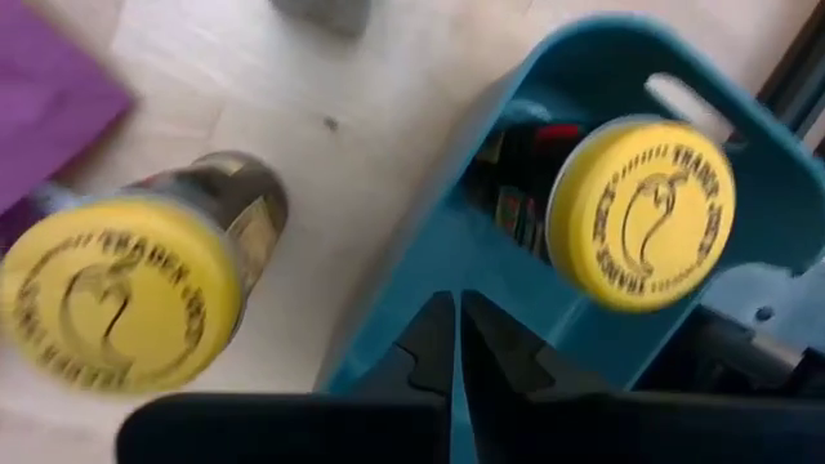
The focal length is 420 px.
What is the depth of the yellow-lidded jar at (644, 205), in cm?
10.3
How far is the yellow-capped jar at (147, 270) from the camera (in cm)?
9.9
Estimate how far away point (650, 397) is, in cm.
3.6
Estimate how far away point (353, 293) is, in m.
0.219
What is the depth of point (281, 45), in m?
0.179
